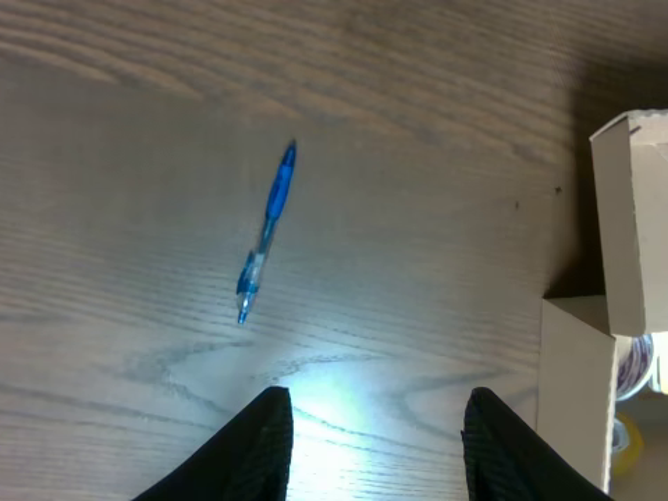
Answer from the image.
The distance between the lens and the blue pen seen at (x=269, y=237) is 0.358 metres.
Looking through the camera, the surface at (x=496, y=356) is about 0.385 metres away.
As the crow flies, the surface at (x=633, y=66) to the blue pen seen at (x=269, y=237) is 0.327 metres.
